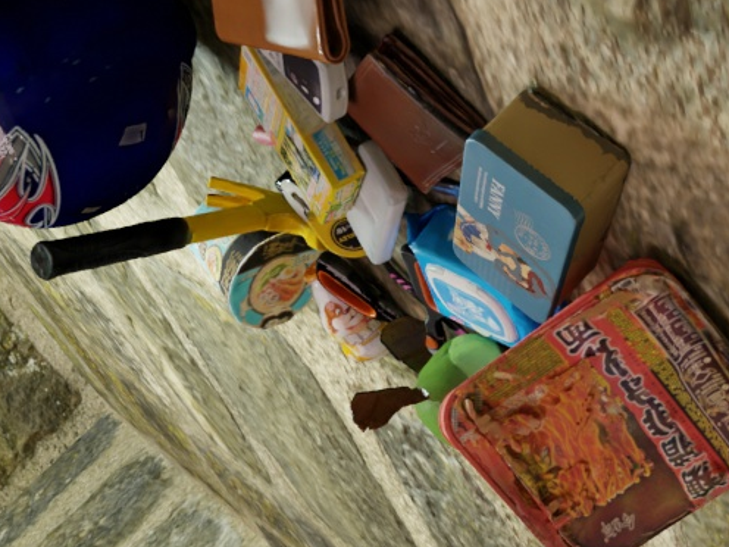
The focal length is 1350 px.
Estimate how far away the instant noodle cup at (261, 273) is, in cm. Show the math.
Edges: (192, 251), (319, 251)
True size ≈ 12.7 cm
Size in the image = 319 - 192 = 127 px
Distance from the camera = focal length * true size / size in the image = 1350 * 12.7 / 127 = 135.0 cm
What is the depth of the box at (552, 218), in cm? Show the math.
Edges: (593, 123), (479, 276)
True size ≈ 12.0 cm
Size in the image = sqrt((593 - 479)^2 + (276 - 123)^2) = 191 px
Distance from the camera = focal length * true size / size in the image = 1350 * 12.0 / 191 = 84.8 cm
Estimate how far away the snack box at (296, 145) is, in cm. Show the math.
Edges: (248, 47), (339, 221)
True size ≈ 15.2 cm
Size in the image = sqrt((339 - 248)^2 + (221 - 47)^2) = 196 px
Distance from the camera = focal length * true size / size in the image = 1350 * 15.2 / 196 = 104.7 cm
